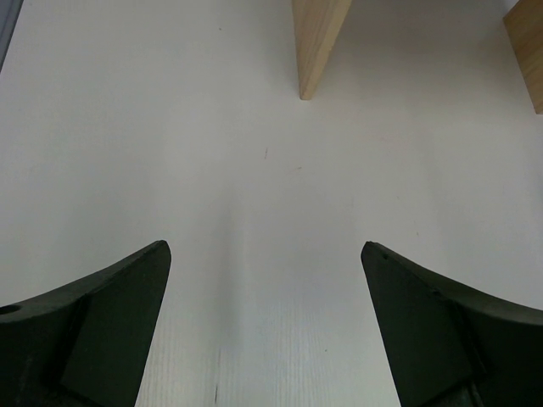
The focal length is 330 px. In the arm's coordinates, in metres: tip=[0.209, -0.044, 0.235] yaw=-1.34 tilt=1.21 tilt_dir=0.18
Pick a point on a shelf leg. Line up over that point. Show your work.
Shelf leg: pixel (318, 41)
Where the gripper would land: (240, 293)
Offset right in the image ≈ 0.073 m
Offset up in the image ≈ 0.276 m
Image right, in the arm's axes = (cos(yaw), sin(yaw)) = (cos(-1.34), sin(-1.34)) = (0.229, -0.973)
Image up, in the arm's axes = (-sin(yaw), cos(yaw)) = (0.973, 0.229)
Move = offset right * image right + offset up * image up = 0.073 * (0.229, -0.973) + 0.276 * (0.973, 0.229) = (0.285, -0.008) m
New position = tip + move = (0.209, -0.044) + (0.285, -0.008) = (0.494, -0.052) m
Distance to move = sqrt(0.285^2 + (-0.008)^2) = 0.285 m
Already lined up (within 0.02 m)? 0.285 >= 0.02, so no
